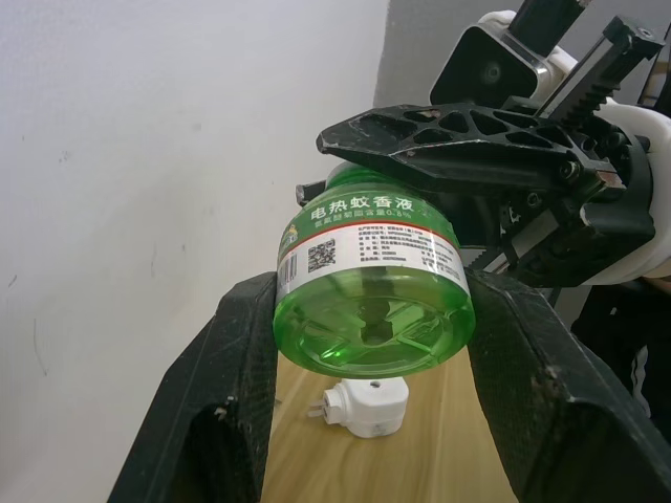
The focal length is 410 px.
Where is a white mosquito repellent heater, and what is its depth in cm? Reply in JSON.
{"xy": [364, 407], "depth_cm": 35.0}
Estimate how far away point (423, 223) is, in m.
0.084
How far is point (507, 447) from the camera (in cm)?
7.1
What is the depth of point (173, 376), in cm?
6.4
